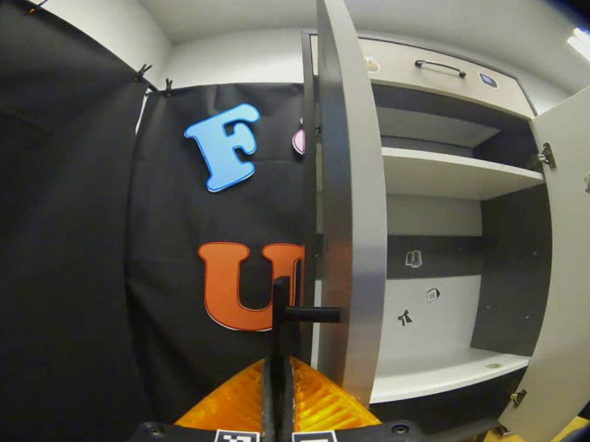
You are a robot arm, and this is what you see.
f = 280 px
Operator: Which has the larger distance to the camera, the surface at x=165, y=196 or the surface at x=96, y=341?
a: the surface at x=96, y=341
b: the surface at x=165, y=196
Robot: b
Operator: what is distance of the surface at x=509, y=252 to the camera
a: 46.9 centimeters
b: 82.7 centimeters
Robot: a
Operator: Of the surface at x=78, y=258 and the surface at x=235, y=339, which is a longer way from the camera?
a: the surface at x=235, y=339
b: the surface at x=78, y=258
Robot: a
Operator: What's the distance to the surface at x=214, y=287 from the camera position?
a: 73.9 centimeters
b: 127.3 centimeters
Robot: a
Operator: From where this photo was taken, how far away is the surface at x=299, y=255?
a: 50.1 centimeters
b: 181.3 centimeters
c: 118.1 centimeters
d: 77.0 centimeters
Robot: d
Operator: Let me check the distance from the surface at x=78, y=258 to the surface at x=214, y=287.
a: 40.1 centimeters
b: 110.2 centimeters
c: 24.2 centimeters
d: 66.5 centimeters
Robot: a
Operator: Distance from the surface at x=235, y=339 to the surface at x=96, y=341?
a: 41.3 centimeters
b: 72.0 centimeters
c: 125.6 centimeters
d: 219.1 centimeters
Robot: a
